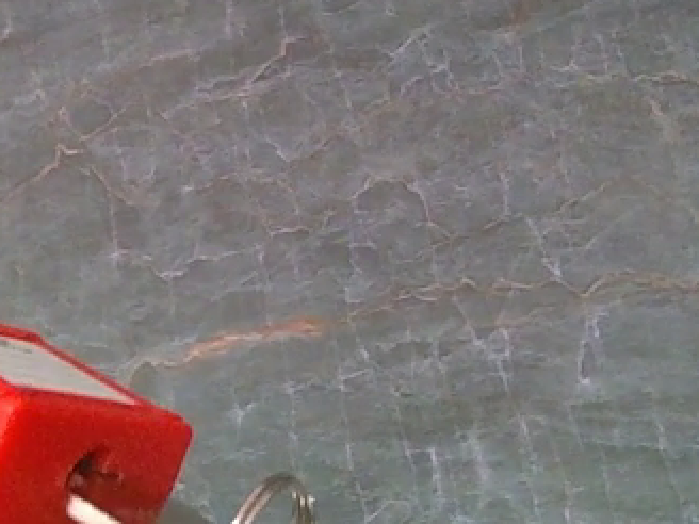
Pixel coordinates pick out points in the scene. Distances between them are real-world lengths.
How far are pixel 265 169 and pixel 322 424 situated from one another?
3.43 inches

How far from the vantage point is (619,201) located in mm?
235

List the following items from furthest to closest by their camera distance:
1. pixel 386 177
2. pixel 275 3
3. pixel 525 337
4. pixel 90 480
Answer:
pixel 275 3, pixel 386 177, pixel 525 337, pixel 90 480

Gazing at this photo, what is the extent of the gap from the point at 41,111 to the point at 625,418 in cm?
24.5

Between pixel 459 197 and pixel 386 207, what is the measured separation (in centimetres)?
2.3

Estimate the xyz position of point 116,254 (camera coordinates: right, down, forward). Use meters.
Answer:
(-0.088, -0.003, 0.306)

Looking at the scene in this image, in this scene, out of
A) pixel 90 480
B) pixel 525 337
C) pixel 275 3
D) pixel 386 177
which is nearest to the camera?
pixel 90 480

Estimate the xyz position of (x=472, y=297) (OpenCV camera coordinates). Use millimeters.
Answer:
(35, 10, 248)

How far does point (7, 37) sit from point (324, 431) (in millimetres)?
219

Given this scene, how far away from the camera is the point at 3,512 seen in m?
0.101

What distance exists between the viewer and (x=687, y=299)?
226mm

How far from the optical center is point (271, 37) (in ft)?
0.940

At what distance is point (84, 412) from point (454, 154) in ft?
0.555

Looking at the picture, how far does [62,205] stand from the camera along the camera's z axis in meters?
0.320

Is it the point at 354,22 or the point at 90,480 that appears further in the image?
the point at 354,22

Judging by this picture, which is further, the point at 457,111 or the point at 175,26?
the point at 175,26

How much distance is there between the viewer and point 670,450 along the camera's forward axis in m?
0.223

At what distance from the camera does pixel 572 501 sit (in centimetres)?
23.1

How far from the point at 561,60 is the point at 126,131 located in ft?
0.518

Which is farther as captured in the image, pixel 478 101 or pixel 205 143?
pixel 205 143

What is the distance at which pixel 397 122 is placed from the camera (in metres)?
0.264

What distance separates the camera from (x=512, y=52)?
0.824 ft

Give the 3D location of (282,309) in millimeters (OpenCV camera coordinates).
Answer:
(-23, 16, 274)
